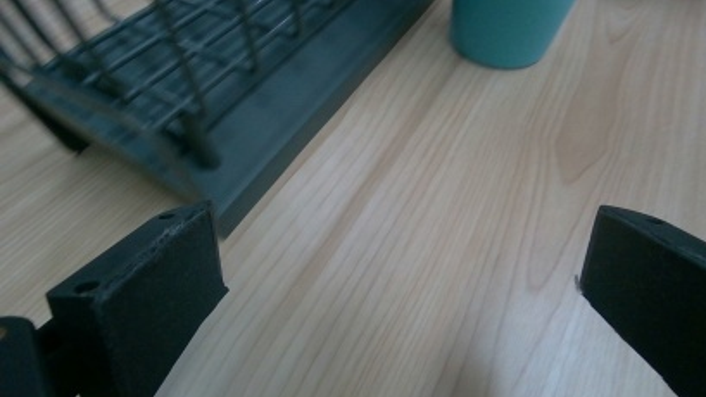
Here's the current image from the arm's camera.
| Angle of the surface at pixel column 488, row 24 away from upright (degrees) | 1° |
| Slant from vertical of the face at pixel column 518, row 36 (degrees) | 3° |
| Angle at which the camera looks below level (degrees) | 55° |
